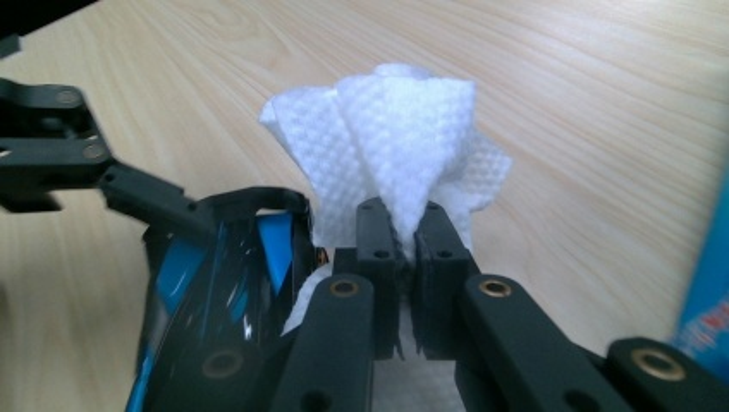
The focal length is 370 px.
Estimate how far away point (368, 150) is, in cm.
9.5
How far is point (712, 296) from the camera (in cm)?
11.1
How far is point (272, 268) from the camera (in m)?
0.129
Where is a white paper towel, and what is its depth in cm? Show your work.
Location: (379, 134)
Edge pixels: (367, 76), (414, 247)
Span in pixels = √((414 − 367)² + (247 − 76)²) = 177 px
Physical span ≈ 4.6 cm
Depth = focal length × physical span ÷ span in pixels = 370 × 4.6 ÷ 177 = 9.6 cm
